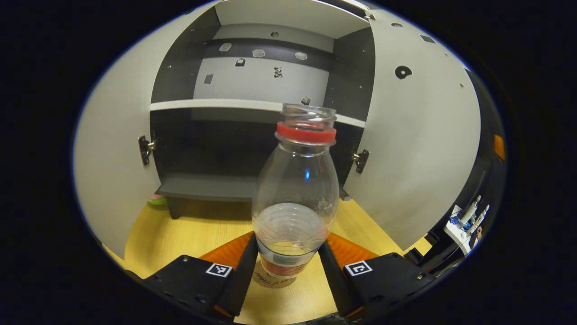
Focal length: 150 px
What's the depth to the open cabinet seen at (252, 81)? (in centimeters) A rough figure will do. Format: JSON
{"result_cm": 42}
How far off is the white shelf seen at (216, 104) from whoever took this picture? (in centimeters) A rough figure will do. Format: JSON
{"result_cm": 19}
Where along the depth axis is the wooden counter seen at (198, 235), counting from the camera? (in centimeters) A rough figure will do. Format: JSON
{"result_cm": 26}
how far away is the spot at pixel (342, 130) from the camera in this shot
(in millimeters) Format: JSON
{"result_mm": 378}
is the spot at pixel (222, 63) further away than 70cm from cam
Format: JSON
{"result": false}
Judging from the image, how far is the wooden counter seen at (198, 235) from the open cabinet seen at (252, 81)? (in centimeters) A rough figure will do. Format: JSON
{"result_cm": 56}
